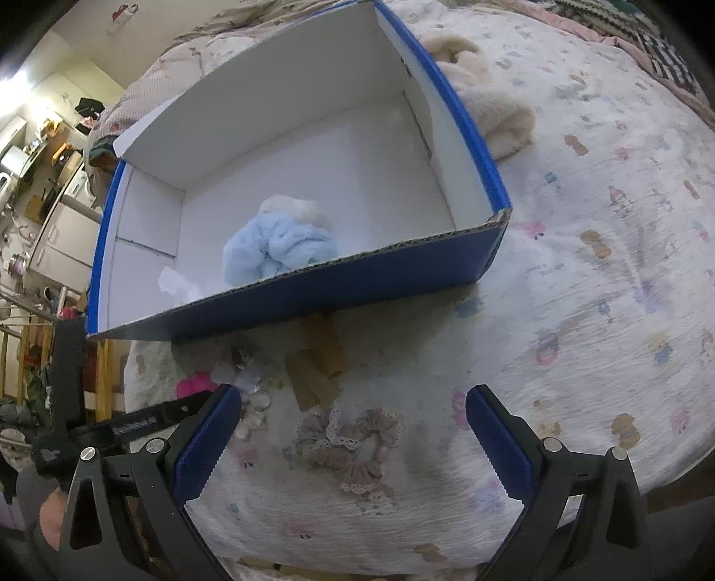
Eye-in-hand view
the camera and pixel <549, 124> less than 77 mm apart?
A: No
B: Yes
A: No
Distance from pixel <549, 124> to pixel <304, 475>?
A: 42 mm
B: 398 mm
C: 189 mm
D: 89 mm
B: 398 mm
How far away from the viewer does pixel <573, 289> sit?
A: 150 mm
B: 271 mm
A: 150 mm
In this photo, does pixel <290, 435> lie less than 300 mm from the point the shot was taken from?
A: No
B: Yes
B: Yes
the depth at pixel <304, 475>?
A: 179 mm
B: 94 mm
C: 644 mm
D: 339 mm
A: 179 mm
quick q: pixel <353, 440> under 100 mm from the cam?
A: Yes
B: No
B: No
